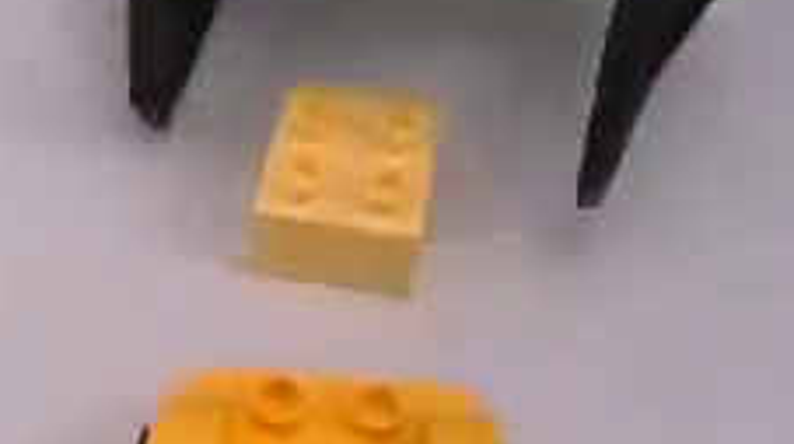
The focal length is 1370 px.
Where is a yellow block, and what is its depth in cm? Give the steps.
Position in the image: (344, 190)
Endpoints: (330, 285), (362, 88)
Size in the image = √((362 − 330)² + (285 − 88)²) = 200 px
True size ≈ 4.1 cm
Distance = focal length × true size ÷ size in the image = 1370 × 4.1 ÷ 200 = 28.1 cm
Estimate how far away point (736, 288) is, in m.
0.269
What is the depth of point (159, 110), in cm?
27.8
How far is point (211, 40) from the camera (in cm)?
31.4
